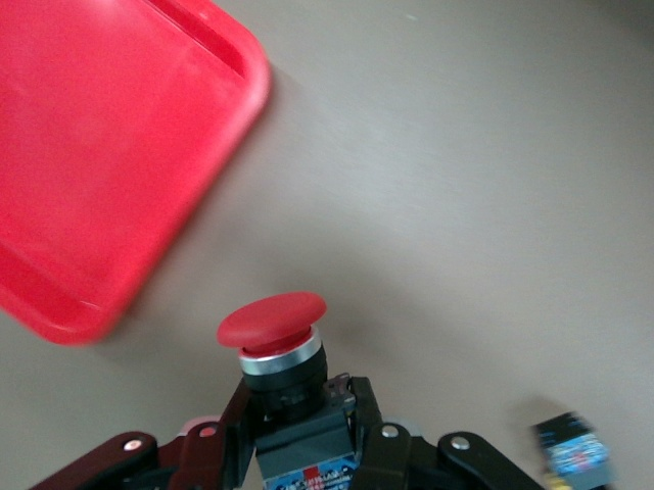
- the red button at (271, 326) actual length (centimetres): 4.0
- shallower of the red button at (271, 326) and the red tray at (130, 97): red button
